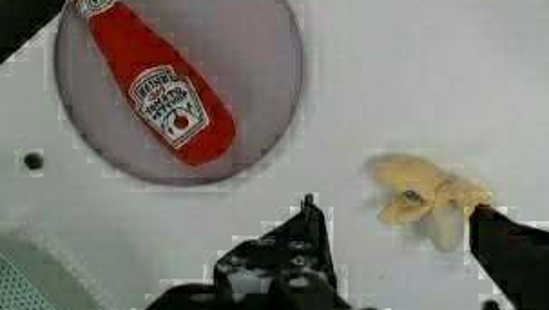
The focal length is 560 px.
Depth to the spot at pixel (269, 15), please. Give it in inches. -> About 22.4 in from the camera.
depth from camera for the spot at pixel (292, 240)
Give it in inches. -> Maybe 5.3 in.
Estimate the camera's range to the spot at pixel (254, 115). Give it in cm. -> That's 57.3 cm.
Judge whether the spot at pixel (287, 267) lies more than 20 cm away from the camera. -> no
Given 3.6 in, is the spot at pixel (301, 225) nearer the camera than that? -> no
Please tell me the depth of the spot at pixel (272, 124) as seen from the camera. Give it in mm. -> 574 mm, roughly.
